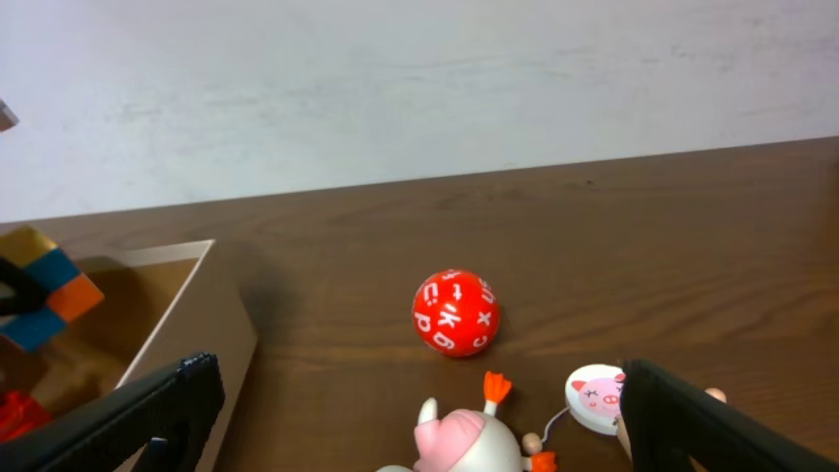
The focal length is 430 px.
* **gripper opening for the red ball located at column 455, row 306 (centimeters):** 6
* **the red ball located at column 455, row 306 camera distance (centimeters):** 28
